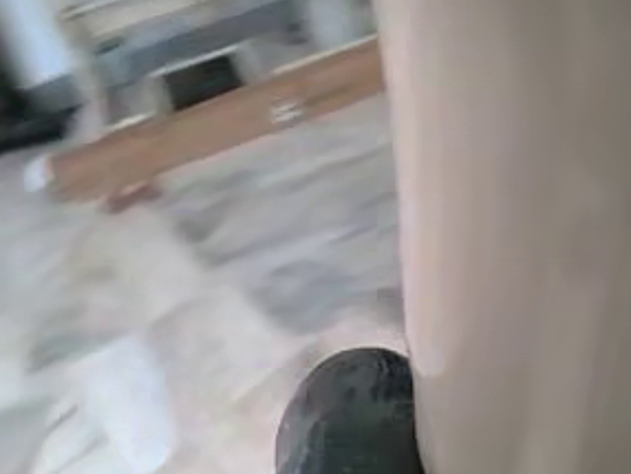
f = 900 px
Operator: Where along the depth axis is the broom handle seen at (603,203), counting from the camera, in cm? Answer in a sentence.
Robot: The broom handle seen at (603,203) has a depth from the camera of 5.7 cm.
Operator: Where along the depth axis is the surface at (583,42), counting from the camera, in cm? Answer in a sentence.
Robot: The surface at (583,42) has a depth from the camera of 5.5 cm.
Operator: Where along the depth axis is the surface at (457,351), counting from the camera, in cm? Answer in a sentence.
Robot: The surface at (457,351) has a depth from the camera of 6.3 cm.
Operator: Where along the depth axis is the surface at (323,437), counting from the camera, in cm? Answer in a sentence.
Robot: The surface at (323,437) has a depth from the camera of 7.4 cm.
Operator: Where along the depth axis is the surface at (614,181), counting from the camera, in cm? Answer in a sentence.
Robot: The surface at (614,181) has a depth from the camera of 5.7 cm.
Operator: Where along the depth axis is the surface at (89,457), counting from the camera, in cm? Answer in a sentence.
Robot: The surface at (89,457) has a depth from the camera of 130.1 cm.
